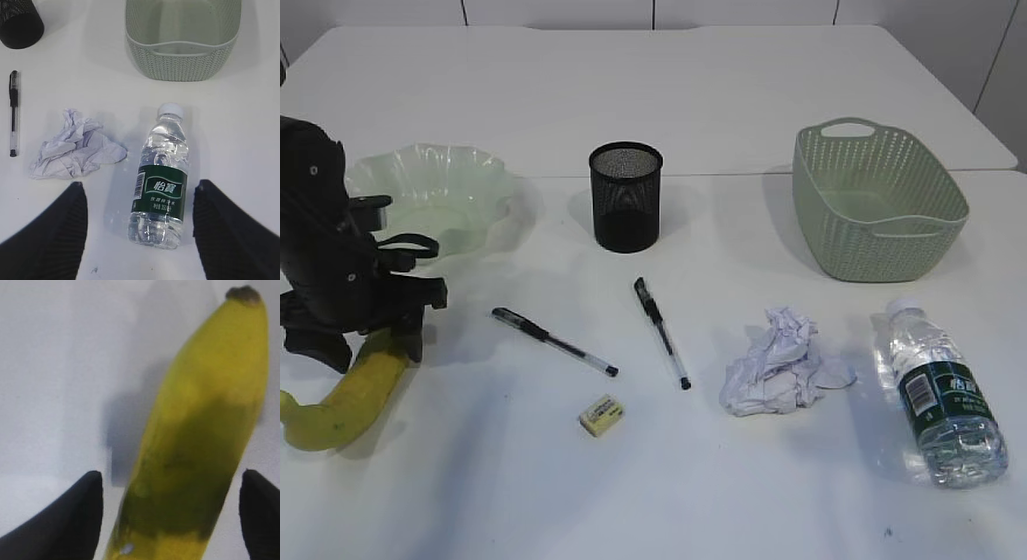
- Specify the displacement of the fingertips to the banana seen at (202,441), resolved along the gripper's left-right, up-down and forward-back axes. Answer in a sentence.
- In the end effector's own frame, reaching the banana seen at (202,441) takes a move of 9 millimetres right, 33 millimetres up and 20 millimetres back.
